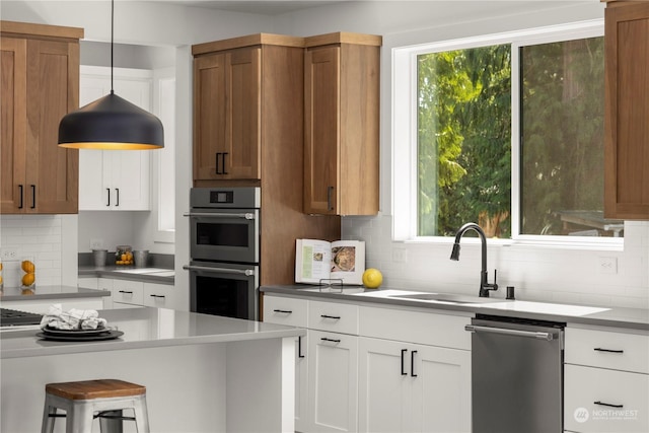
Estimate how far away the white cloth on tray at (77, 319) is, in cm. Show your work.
Endpoints: (43, 314), (107, 323)
Actual span ≈ 23.4 cm
Span in pixels = √((107 − 43)² + (323 − 314)²) = 65 px
Focal length ≈ 960 px
Depth = focal length × actual span / span in pixels = 960 × 23.4 / 65 = 345.6 cm
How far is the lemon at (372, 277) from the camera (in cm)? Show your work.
Endpoints: (362, 278), (383, 278)
Actual span ≈ 12.9 cm
Span in pixels = 383 − 362 = 21 px
Depth = focal length × actual span / span in pixels = 960 × 12.9 / 21 = 589.7 cm
